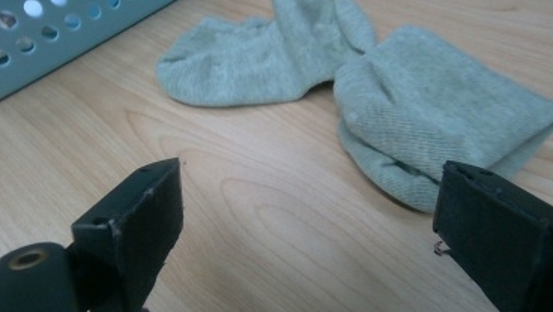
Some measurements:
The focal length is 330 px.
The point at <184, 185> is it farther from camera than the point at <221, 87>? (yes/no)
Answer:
no
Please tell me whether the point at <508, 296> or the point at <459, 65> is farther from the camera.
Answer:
point at <459, 65>
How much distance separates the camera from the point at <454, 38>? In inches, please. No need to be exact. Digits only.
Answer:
8
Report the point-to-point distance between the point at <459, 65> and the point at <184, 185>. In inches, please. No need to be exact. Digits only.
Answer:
5
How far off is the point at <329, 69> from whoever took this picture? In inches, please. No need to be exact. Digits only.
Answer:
7
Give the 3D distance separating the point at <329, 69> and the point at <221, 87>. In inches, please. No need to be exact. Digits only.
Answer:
2
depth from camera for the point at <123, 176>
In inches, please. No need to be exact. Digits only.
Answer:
6
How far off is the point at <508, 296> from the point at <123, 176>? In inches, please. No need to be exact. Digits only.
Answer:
6
